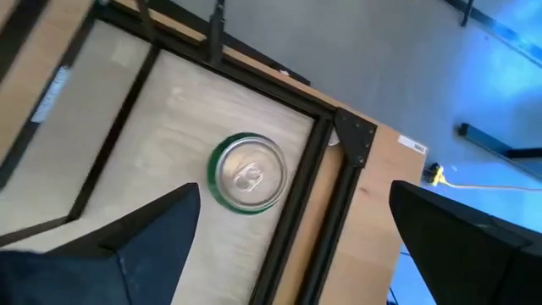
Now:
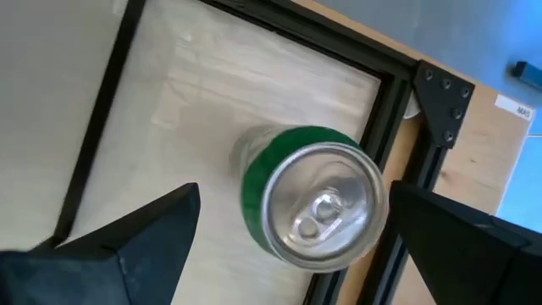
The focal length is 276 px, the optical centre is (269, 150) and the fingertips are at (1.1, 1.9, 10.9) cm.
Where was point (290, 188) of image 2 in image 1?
[233, 162]
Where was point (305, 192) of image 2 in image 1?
[240, 165]
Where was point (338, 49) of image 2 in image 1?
[283, 97]
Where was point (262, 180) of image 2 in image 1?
[217, 157]
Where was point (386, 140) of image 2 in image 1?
[316, 159]
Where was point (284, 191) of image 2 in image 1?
[229, 163]
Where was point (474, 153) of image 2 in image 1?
[385, 176]
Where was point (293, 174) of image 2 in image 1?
[234, 155]
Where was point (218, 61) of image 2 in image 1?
[202, 101]
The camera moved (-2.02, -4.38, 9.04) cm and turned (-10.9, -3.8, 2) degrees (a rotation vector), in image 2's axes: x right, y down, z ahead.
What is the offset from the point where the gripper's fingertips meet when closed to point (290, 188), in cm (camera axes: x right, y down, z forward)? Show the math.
Match in image 1: (233, 162)
Lens distortion: small
With the camera's turn undone = (233, 162) rotated by (10.9, 3.8, -2) degrees = (251, 110)
Parallax in y = 110 - 188 = -78 px
Pixels from centre = 110 - 150 = -40 px
Depth = (focal length × move down - pixels from centre × move ahead) / parallax = (276 × (-4.38) - (-40) × 9.04) / (-78) = (-1208.88 - (-361.6)) / (-78) = -847.28 / (-78) = 10.9 cm
Right of the camera = (x - centre x) × depth / focal length = (290 - 269) × 10.9 / 276 = 0.8 cm
Down from the camera = (y - centre y) × depth / focal length = (188 - 150) × 10.9 / 276 = 1.5 cm
Offset = (right, down, depth) - fingertips = (0.8, 1.5, 10.9) - (1.1, 1.9, 10.9) = (-0.3, -0.4, 0.0) cm
Would the fingertips close on that exact spot? yes
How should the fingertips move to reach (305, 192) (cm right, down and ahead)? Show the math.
Match in image 1: (240, 165)
Lens distortion: small
With the camera's turn undone = (240, 165) rotated by (10.9, 3.8, -2) degrees = (258, 113)
Parallax in y = 113 - 192 = -79 px
Pixels from centre = 113 - 150 = -37 px
Depth = (focal length × move down - pixels from centre × move ahead) / parallax = (276 × (-4.38) - (-37) × 9.04) / (-79) = (-1208.88 - (-334.48)) / (-79) = -874.4 / (-79) = 11.1 cm
Right of the camera = (x - centre x) × depth / focal length = (305 - 269) × 11.1 / 276 = 1.4 cm
Down from the camera = (y - centre y) × depth / focal length = (192 - 150) × 11.1 / 276 = 1.7 cm
Offset = (right, down, depth) - fingertips = (1.4, 1.7, 11.1) - (1.1, 1.9, 10.9) = (0.3, -0.2, 0.2) cm
Would the fingertips close on that exact spot? yes
